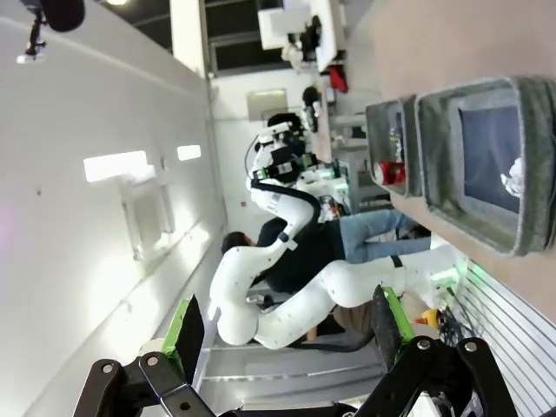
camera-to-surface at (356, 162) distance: 7.5 ft
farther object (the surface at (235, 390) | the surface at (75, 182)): the surface at (235, 390)
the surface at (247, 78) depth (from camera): 18.9 ft
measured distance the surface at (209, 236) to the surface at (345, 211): 9.3 ft
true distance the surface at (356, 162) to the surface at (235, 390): 9.3 ft
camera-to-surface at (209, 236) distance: 15.8 ft
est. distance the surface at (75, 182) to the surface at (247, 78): 15.1 ft
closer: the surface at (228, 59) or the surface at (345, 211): the surface at (345, 211)
